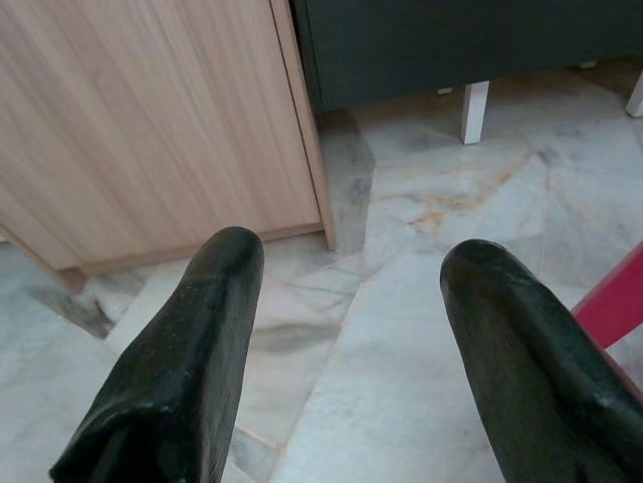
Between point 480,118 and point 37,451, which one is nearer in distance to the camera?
point 37,451

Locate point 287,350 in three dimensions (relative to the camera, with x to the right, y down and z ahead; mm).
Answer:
(-67, 197, 730)

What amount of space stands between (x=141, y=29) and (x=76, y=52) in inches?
3.56

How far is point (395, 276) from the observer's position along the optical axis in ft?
2.628

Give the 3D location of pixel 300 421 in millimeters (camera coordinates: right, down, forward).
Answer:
(-39, 287, 646)

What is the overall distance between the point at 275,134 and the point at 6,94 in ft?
1.187

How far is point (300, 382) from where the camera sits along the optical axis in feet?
2.256

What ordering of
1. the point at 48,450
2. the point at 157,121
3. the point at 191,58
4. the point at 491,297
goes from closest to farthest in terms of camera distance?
1. the point at 491,297
2. the point at 191,58
3. the point at 157,121
4. the point at 48,450

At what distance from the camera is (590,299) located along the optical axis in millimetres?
451

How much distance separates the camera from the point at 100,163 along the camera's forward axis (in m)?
0.638

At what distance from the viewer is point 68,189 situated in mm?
670

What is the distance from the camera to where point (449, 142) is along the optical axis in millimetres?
1044

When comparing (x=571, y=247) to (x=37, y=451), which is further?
(x=571, y=247)

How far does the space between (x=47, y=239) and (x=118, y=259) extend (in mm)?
125

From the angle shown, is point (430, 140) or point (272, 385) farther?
point (430, 140)

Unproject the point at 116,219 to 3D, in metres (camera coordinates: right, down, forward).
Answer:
(-0.379, -0.038, 0.733)

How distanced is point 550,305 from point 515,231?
839mm

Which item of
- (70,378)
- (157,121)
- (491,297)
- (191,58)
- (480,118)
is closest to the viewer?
(491,297)

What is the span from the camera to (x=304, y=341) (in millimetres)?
737

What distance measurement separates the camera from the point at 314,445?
0.620 m

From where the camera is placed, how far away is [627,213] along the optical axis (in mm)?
825

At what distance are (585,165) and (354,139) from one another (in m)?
0.557

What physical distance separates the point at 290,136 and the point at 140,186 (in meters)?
0.272
